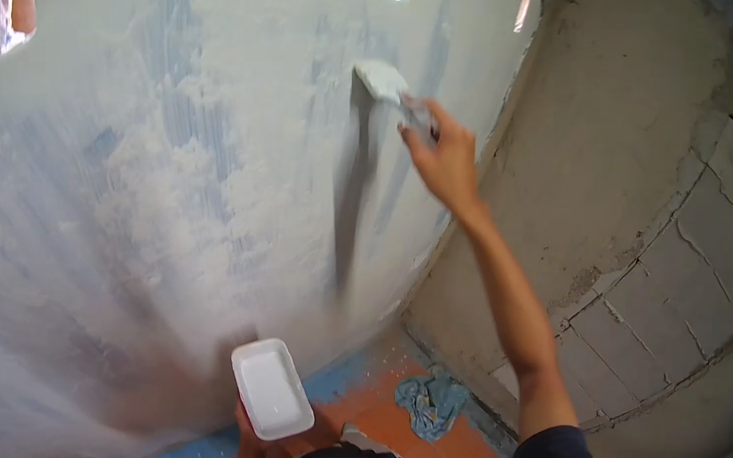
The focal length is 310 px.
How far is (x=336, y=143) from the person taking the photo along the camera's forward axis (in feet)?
1.429

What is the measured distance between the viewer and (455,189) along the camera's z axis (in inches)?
13.27

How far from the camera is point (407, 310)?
5.601ft

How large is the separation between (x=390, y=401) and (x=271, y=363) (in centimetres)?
119.5

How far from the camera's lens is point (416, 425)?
138.4 centimetres

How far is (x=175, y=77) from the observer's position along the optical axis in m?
0.217

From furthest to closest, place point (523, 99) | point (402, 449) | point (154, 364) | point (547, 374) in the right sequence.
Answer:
1. point (402, 449)
2. point (523, 99)
3. point (154, 364)
4. point (547, 374)

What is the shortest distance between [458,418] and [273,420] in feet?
4.551

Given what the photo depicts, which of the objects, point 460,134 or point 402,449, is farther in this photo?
point 402,449

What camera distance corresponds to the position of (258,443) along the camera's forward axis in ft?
1.428

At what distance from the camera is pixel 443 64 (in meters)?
0.463

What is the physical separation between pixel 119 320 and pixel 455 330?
5.098 ft

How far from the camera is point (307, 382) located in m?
1.441

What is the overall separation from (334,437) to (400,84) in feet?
5.209

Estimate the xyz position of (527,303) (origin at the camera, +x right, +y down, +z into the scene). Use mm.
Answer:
(199, 90, 328)

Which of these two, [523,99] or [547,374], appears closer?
[547,374]

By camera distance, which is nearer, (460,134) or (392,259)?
(460,134)

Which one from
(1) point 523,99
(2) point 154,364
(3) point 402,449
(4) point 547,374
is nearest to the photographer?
(4) point 547,374

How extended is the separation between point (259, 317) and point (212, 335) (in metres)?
0.119

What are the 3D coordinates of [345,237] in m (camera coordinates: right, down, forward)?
(-0.044, 0.017, 0.652)

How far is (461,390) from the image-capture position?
1.531m

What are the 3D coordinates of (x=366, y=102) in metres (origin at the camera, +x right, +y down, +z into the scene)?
(0.002, -0.183, 0.415)

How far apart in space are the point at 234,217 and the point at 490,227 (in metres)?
0.337
